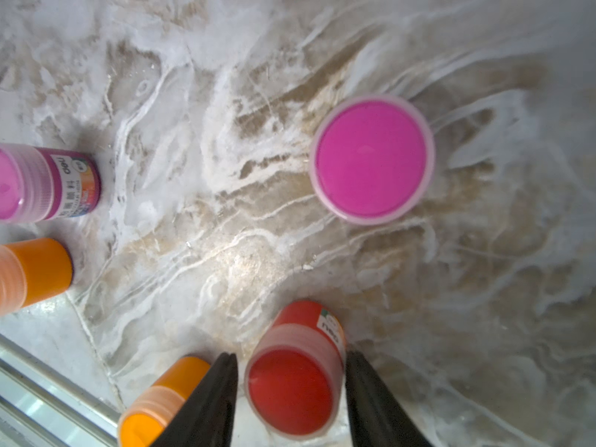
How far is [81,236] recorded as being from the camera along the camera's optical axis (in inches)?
5.59

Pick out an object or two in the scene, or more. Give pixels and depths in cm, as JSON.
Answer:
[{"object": "orange can", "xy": [159, 402], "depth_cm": 10.5}, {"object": "red can", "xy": [291, 395], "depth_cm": 8.2}]

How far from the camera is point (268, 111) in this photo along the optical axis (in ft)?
0.352

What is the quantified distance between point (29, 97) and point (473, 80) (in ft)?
0.726

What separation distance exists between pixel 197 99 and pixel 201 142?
0.018m

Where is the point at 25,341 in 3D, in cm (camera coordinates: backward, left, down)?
(-16.6, 18.7, 7.5)

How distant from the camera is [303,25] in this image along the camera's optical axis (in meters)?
0.100

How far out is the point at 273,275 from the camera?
0.116m

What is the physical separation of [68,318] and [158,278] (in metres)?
0.077

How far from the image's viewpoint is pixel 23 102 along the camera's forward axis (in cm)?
14.0

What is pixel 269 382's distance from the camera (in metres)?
0.083

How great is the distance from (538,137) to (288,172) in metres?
0.089

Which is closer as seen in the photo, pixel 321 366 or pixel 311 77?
pixel 321 366

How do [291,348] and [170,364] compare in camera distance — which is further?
[170,364]

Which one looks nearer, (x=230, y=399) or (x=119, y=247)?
(x=230, y=399)

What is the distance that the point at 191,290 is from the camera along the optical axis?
0.421 feet

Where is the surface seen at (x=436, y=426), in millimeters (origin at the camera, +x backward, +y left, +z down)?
(-107, -58, 79)

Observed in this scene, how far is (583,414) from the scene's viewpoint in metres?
0.094
